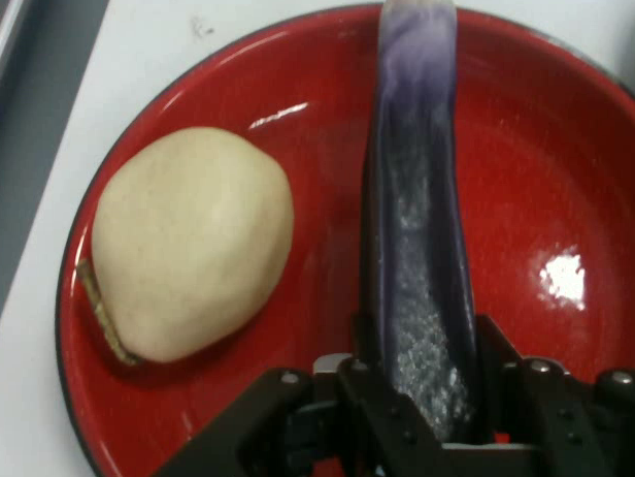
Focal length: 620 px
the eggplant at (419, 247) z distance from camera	186 millimeters
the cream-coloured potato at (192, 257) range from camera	211 millimeters
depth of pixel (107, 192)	229 millimeters
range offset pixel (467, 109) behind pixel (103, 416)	48 millimeters
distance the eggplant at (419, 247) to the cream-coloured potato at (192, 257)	77 millimeters
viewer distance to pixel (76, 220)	252 millimeters
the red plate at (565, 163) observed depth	262 millimeters
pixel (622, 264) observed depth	244 millimeters
